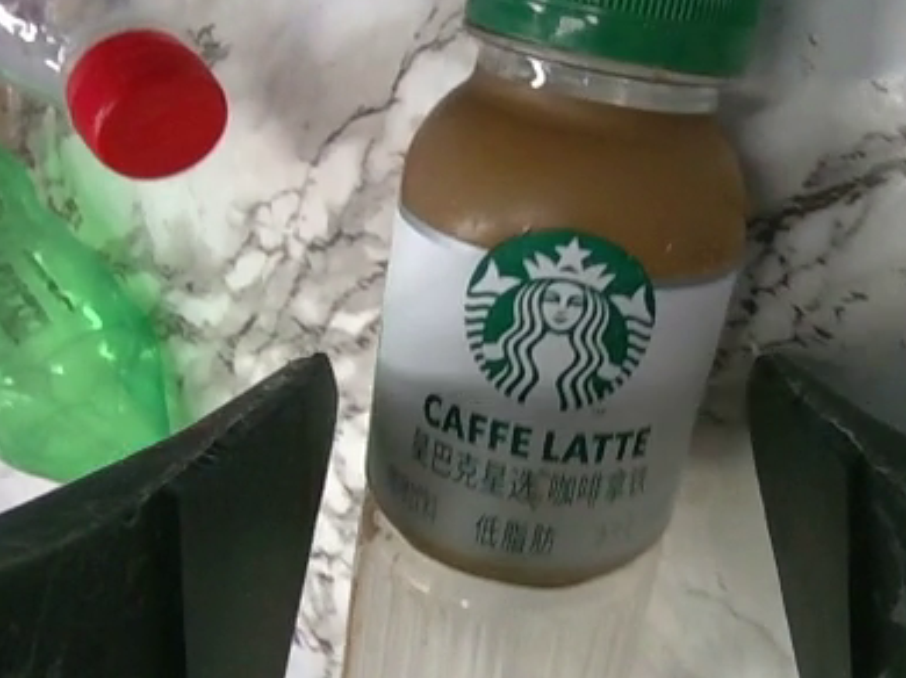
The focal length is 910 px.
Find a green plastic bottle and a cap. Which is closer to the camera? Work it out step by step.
Green plastic bottle: at (8, 314), depth ~ 26.4 cm
Cap: at (147, 105), depth ~ 19.8 cm
Comparison: 19.8 < 26.4
Answer: cap
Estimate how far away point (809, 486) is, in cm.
11.6
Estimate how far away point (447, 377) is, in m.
0.12
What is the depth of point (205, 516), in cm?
9.9
